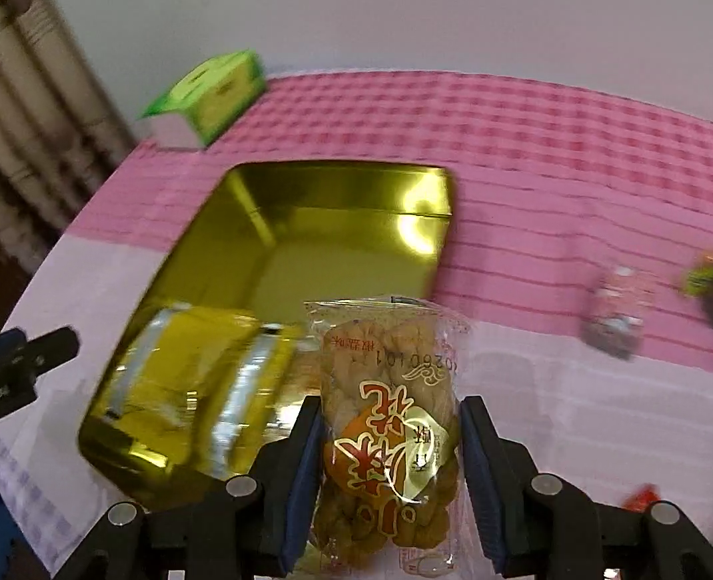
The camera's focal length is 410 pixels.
Query: Camera-to-spot at pixel column 541, row 268 range? [millimeters] No need to be exact. Format: JSON
Result: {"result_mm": 237}
Query: Camera-to-spot at pixel column 313, row 67 range? [millimeters] No need to be exact. Format: JSON
Result: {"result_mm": 480}
Query: Camera-to-spot at pixel column 398, row 175 range? [millimeters] No need to be exact. Format: JSON
Result: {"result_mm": 255}
Query: Camera-to-spot at pixel column 615, row 203 range? [millimeters] No need to be exact. Format: JSON
Result: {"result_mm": 249}
Query: Camera-to-spot at pixel column 685, row 203 range? [millimeters] No need to be exact. Format: JSON
Result: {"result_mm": 233}
Query: Camera-to-spot at pixel column 652, row 395 range? [millimeters] No need to be exact. Format: JSON
Result: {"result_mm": 174}
